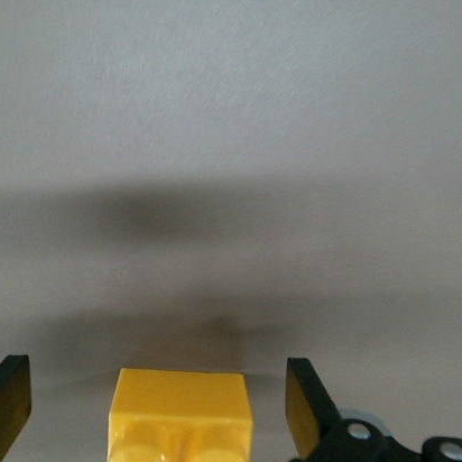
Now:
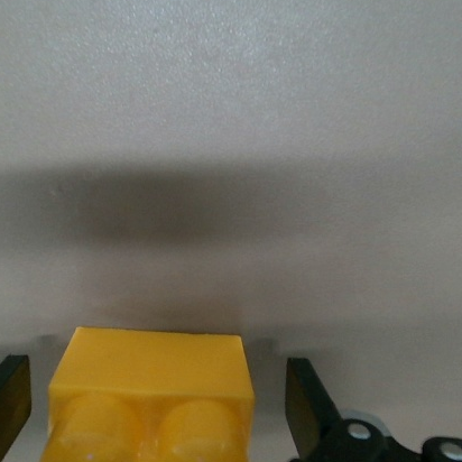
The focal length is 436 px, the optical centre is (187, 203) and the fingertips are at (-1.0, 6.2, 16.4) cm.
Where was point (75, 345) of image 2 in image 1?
[123, 381]
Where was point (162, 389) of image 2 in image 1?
[186, 414]
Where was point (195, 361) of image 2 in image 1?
[209, 394]
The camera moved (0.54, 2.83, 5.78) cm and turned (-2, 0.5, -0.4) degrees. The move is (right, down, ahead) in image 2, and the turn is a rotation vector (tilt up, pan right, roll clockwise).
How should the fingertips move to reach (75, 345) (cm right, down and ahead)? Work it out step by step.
Same point in image 1: (123, 381)
Lens distortion: small
Corrected for the turn = (123, 381) rotated by (2, -0.5, 0.4) degrees = (119, 363)
Shift in x = 119 - 75 = 44 px
Pixels from centre = 119 - 187 = -68 px
Depth = (focal length * move right - pixels from centre * move ahead) / shift = (436 * 0.54 - (-68) * 5.78) / 44 = (235.44 - (-393.04)) / 44 = 628.48 / 44 = 14.3 cm
Right of the camera = (x - centre x) * depth / focal length = (75 - 187) * 14.3 / 436 = -3.7 cm
Down from the camera = (y - centre y) * depth / focal length = (345 - 203) * 14.3 / 436 = 4.7 cm
Offset = (right, down, depth) - fingertips = (-3.7, 4.7, 14.3) - (-1.0, 6.2, 16.4) = (-2.7, -1.5, -2.1) cm
Would closing now pinch that exact spot? maybe
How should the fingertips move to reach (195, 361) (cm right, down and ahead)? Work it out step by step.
Same point in image 1: (209, 394)
Lens distortion: small
Corrected for the turn = (209, 394) rotated by (2, -0.5, 0.4) degrees = (204, 376)
Shift in y = 376 - 361 = 15 px
Pixels from centre = 376 - 203 = 173 px
Depth = (focal length * move down - pixels from centre * move ahead) / shift = (436 * 2.83 - 173 * 5.78) / 15 = (1233.88 - 999.94) / 15 = 233.94 / 15 = 15.6 cm
Right of the camera = (x - centre x) * depth / focal length = (195 - 187) * 15.6 / 436 = 0.3 cm
Down from the camera = (y - centre y) * depth / focal length = (361 - 203) * 15.6 / 436 = 5.7 cm
Offset = (right, down, depth) - fingertips = (0.3, 5.7, 15.6) - (-1.0, 6.2, 16.4) = (1.3, -0.5, -0.8) cm
Would closing now pinch that exact spot? yes
